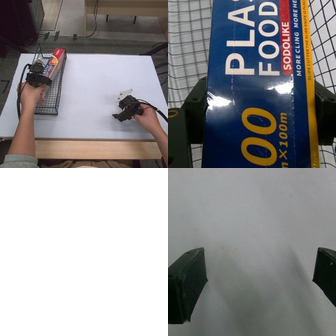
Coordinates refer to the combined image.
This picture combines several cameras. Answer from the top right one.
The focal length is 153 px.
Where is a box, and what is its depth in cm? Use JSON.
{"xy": [260, 84], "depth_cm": 7.6}
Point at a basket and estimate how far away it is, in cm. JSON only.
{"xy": [172, 53], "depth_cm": 17.9}
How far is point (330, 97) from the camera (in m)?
0.073
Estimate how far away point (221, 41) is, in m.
0.082
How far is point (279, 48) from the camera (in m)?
0.079
